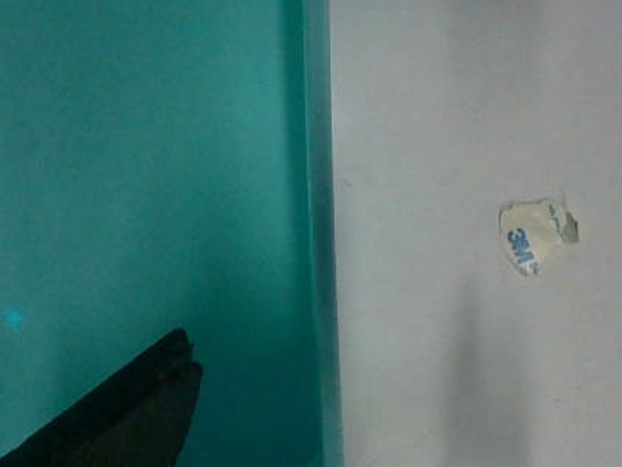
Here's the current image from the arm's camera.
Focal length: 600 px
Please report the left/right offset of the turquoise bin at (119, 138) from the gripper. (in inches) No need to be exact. 4 left
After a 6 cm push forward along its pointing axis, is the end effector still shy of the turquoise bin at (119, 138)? yes
